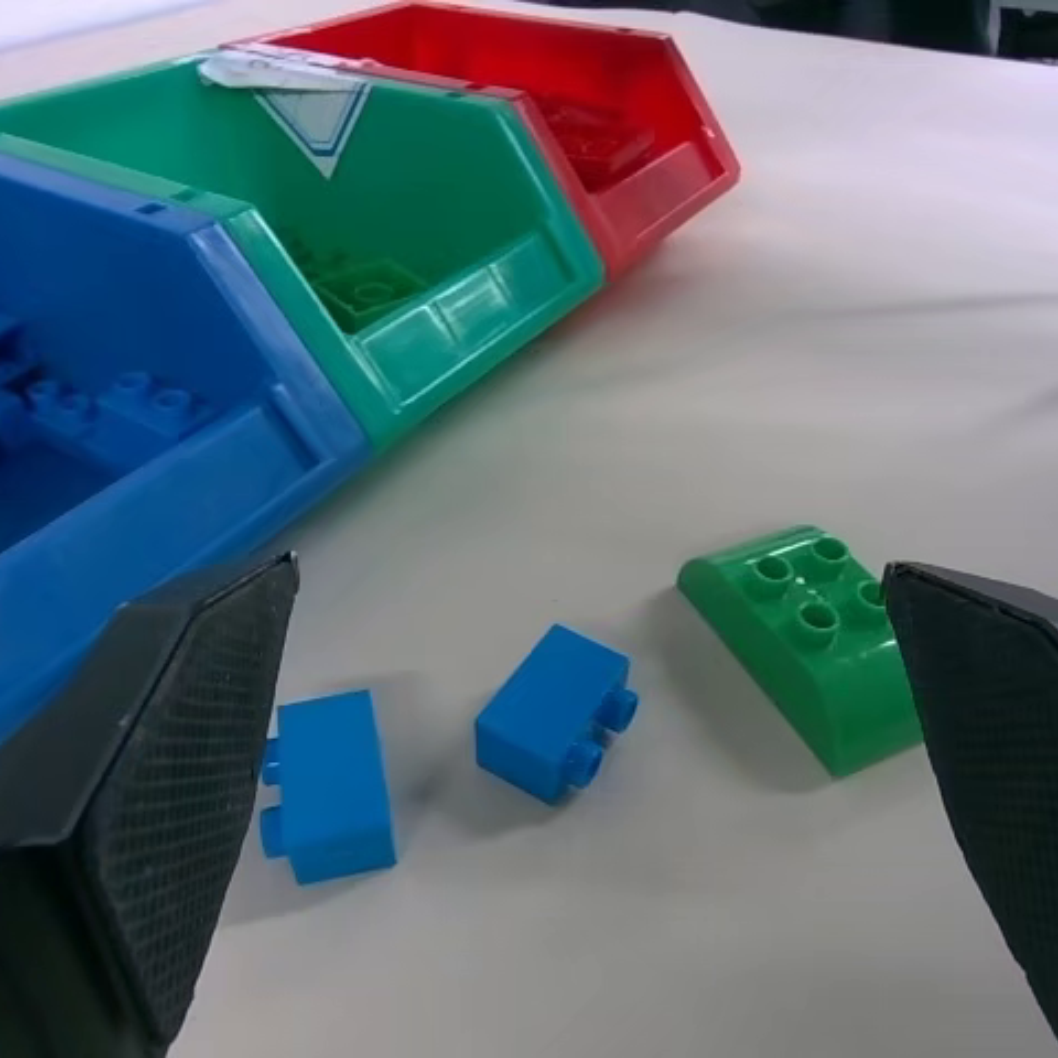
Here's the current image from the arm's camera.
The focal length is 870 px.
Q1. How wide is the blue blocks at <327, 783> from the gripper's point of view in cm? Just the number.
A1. 2

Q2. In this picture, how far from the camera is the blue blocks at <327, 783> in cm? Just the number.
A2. 16

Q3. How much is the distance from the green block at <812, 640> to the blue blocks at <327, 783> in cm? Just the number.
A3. 10

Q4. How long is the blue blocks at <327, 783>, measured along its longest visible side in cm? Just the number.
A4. 3

